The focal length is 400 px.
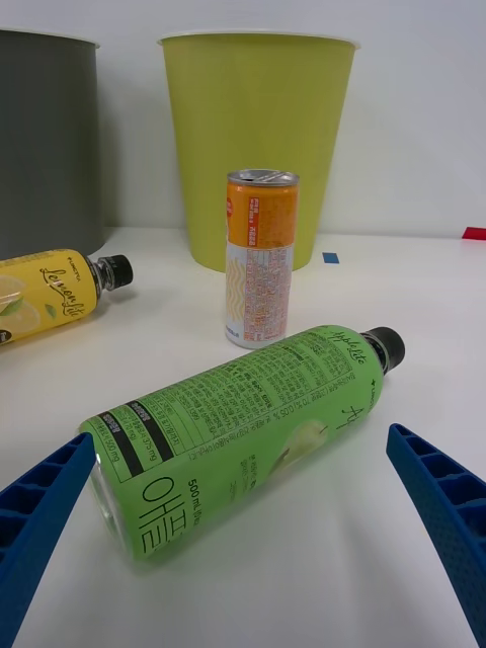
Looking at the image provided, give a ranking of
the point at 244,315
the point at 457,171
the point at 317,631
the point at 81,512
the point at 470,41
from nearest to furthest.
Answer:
the point at 317,631 → the point at 81,512 → the point at 244,315 → the point at 470,41 → the point at 457,171

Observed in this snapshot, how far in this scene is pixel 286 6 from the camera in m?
0.469

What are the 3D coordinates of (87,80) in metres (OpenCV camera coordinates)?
(-0.166, -0.264, 0.424)

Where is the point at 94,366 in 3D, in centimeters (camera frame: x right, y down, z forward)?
(-11.3, 3.1, 30.4)

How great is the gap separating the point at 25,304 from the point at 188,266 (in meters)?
0.209

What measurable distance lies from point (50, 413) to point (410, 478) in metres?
0.224

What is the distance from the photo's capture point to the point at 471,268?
1.641 ft

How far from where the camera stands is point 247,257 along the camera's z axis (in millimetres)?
286

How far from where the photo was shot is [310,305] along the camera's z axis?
40.0 centimetres

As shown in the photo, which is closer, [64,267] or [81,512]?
[81,512]

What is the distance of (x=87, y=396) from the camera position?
0.274m

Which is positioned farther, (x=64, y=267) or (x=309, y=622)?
(x=64, y=267)

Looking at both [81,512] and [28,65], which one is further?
[28,65]

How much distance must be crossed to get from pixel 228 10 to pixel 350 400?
496 millimetres

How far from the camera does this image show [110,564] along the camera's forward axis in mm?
177

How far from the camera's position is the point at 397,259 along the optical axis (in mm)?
518

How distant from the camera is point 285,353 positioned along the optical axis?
21.3 centimetres

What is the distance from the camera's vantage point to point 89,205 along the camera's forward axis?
1.588ft

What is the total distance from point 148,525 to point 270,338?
0.193 m

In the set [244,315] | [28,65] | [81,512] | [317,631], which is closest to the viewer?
[317,631]

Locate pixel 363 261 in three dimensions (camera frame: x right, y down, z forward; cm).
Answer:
(15.8, -8.2, 51.1)

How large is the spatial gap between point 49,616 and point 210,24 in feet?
1.906

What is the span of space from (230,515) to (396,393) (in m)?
0.153
